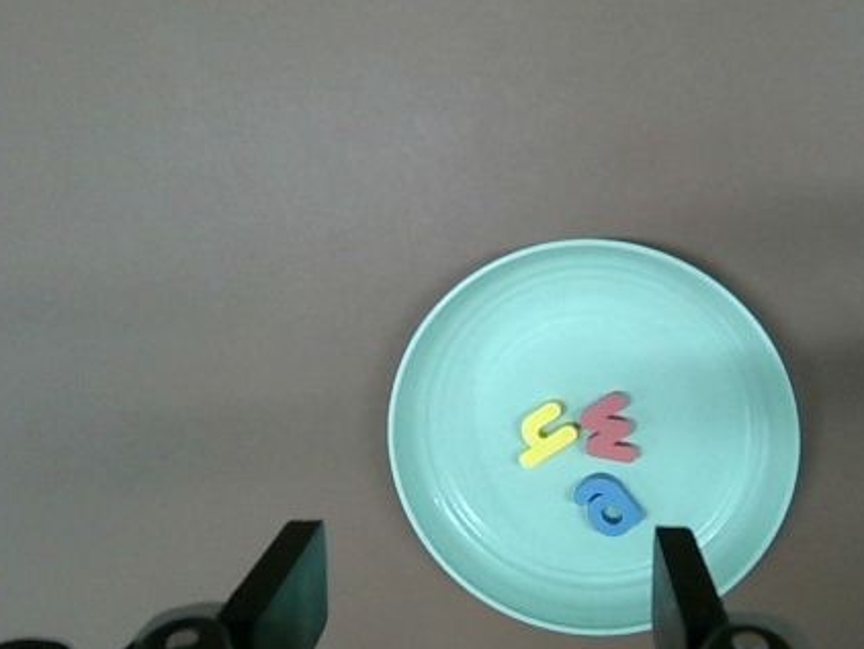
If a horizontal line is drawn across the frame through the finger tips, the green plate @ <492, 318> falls above it.
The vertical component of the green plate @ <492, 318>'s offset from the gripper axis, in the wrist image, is 2.3 centimetres up.
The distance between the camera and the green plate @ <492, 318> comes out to 40.4 centimetres.
